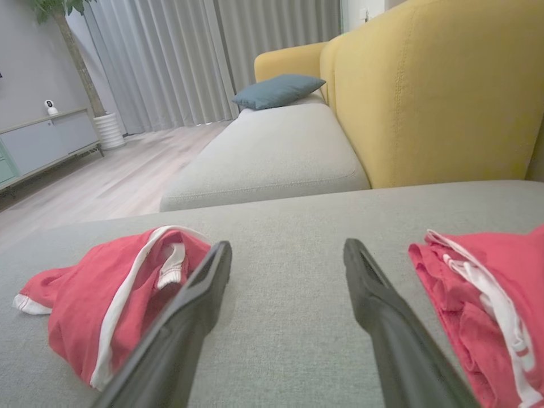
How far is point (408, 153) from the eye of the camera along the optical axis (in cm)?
57.6

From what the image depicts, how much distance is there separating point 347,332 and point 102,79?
14.695 feet

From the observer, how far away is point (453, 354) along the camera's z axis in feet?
0.66

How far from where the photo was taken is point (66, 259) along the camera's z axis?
0.45m

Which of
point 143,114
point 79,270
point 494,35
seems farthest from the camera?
point 143,114

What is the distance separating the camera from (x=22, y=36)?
8.762 ft

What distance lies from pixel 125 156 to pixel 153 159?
57.6 cm

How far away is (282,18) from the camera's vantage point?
3327 millimetres

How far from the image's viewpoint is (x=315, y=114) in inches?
51.89

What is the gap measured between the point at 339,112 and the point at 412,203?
103.2cm

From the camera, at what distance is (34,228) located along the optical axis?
1.64 m

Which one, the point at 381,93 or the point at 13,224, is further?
the point at 13,224

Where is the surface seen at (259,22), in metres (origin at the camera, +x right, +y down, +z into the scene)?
(-0.138, -2.084, 3.367)

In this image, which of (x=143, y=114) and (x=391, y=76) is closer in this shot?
(x=391, y=76)

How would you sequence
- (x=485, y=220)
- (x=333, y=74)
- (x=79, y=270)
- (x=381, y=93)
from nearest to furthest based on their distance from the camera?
1. (x=79, y=270)
2. (x=485, y=220)
3. (x=381, y=93)
4. (x=333, y=74)

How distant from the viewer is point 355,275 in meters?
0.09

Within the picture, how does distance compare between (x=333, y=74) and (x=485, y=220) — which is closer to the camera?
(x=485, y=220)

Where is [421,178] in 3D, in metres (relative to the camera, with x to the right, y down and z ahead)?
(0.318, -0.055, 0.587)

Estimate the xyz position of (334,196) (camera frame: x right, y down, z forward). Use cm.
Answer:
(11.1, -1.2, 49.5)

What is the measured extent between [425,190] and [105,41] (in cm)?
437.4

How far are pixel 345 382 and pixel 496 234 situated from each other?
0.745 ft

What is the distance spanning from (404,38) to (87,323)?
0.63 m

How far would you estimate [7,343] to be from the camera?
0.30 metres
